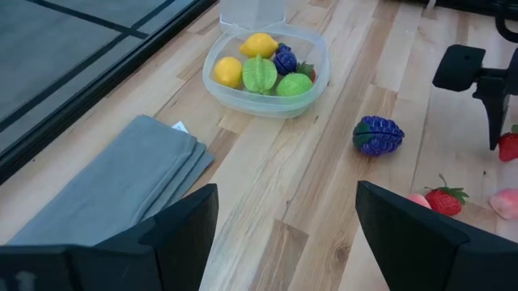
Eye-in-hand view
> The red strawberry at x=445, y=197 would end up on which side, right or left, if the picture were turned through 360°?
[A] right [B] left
A
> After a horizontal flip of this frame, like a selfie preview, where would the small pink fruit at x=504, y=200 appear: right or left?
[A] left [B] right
A
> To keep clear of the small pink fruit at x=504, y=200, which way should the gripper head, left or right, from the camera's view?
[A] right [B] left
B
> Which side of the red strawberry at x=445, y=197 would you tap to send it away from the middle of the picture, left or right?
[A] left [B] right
A
